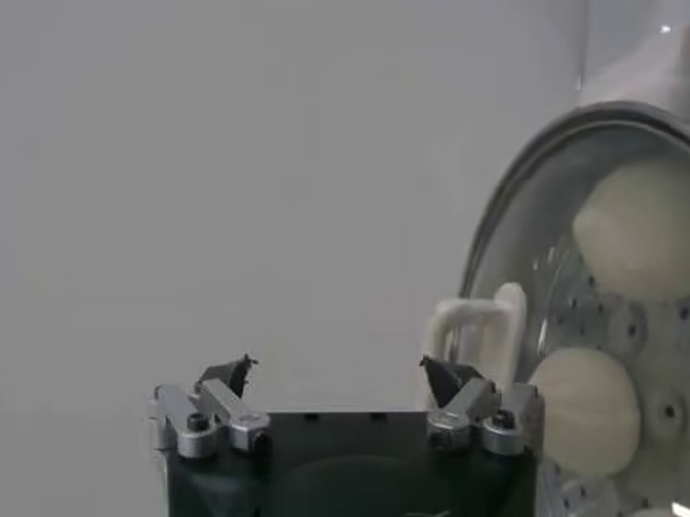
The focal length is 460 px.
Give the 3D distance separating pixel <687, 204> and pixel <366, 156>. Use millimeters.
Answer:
426 millimeters
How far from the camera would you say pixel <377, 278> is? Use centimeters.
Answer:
60.4 centimeters
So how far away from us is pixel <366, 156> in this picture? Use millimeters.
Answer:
628 millimeters
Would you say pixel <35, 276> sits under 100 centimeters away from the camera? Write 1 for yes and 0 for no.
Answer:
1
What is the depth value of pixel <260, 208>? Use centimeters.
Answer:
59.4 centimeters
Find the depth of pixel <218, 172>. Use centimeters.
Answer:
59.4 centimeters
